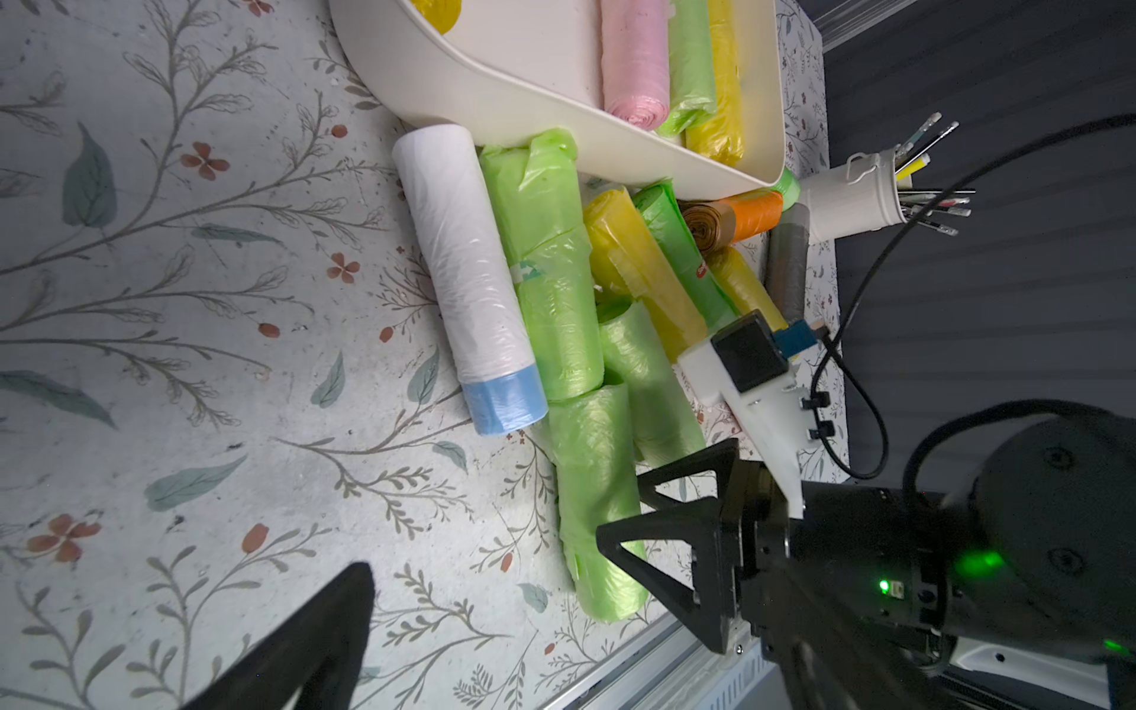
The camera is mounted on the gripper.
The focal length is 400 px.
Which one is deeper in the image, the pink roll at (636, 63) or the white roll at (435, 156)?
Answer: the pink roll
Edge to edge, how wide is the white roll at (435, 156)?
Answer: 3.8 centimeters
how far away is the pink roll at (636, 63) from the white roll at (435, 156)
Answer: 18.7 centimeters
